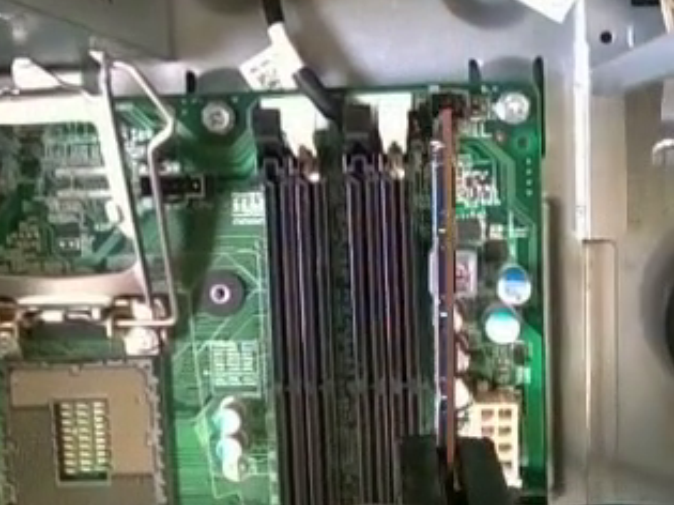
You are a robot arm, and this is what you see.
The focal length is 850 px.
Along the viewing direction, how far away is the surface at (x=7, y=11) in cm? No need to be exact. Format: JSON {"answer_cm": 14}
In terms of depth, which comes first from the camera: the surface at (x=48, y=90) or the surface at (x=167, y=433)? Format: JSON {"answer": "surface at (x=48, y=90)"}
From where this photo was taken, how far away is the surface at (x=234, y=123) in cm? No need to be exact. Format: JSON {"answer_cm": 21}
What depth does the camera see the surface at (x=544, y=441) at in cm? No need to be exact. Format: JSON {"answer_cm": 21}
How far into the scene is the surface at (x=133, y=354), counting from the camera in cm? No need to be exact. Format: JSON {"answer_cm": 22}
